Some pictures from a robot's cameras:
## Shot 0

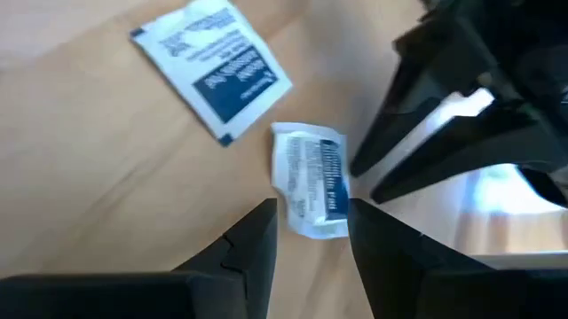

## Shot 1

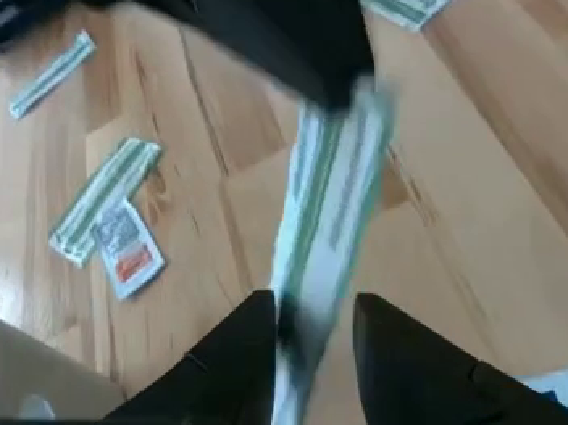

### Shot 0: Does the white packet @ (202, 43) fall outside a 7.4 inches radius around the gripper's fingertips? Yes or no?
No

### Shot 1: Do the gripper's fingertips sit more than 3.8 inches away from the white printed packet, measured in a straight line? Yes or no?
Yes

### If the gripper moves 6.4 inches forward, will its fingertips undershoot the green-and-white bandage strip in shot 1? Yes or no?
Yes

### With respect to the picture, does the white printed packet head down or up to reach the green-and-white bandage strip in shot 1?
Up

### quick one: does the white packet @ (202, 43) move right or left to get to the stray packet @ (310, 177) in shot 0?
Right

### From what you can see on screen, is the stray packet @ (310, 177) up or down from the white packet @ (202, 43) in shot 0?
Down

